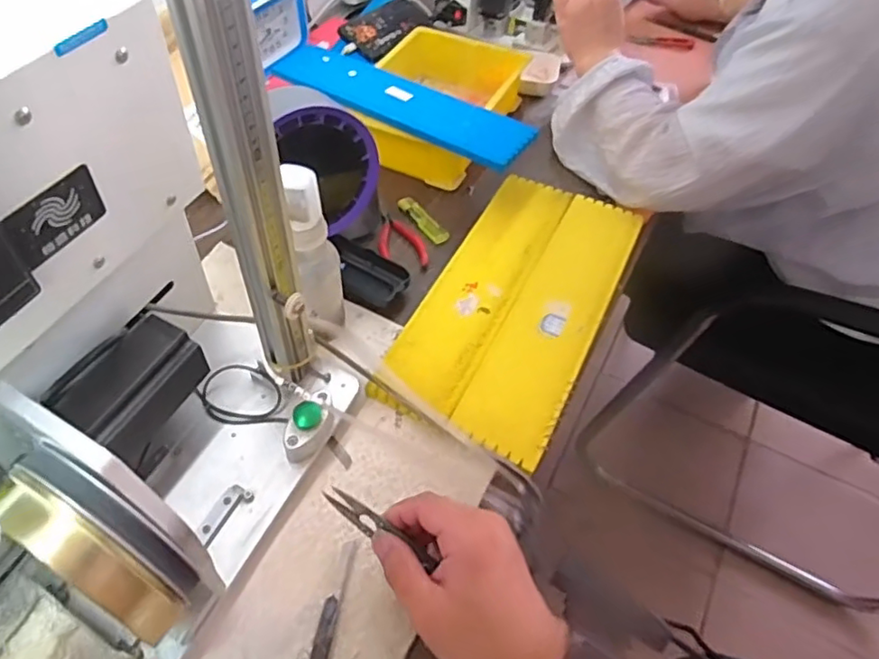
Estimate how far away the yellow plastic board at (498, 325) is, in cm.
62.5
